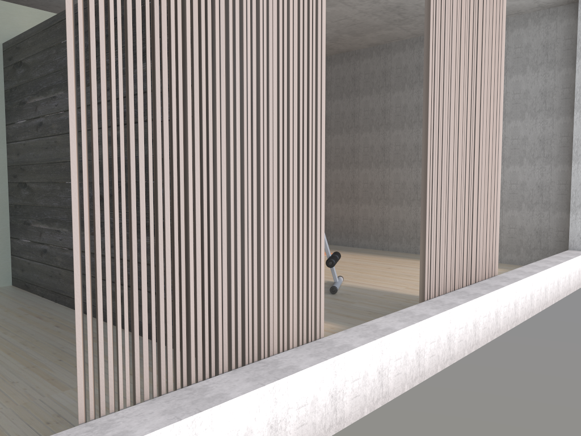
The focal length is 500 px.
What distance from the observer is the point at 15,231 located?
4442 millimetres

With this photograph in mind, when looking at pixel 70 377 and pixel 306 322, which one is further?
pixel 70 377

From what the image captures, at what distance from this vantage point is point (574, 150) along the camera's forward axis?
494 cm

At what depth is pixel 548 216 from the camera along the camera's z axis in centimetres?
543

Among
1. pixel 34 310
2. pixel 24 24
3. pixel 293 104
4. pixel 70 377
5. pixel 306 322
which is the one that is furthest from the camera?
pixel 24 24

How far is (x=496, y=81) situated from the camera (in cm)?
353

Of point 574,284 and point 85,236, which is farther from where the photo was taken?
point 574,284

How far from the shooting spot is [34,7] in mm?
5300

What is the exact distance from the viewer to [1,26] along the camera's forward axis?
4400mm

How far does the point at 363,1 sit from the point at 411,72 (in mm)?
1588

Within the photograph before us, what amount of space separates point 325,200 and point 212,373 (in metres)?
5.85

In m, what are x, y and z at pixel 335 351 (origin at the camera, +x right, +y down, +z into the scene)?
(0.18, 0.53, 2.02)

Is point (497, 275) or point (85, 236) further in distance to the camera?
point (497, 275)

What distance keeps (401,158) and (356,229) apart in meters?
1.21

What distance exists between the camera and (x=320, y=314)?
7.30ft

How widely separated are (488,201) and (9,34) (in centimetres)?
426

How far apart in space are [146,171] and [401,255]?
421 cm

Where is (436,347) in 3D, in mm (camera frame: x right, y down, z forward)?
(753, 668, 2593)

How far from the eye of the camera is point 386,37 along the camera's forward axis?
6380 mm

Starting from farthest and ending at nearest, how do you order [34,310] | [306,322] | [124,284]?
[34,310]
[306,322]
[124,284]

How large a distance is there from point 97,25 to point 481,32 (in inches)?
98.1

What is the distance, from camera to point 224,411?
156cm

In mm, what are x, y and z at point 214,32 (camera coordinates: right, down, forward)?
(-262, -638, 1727)
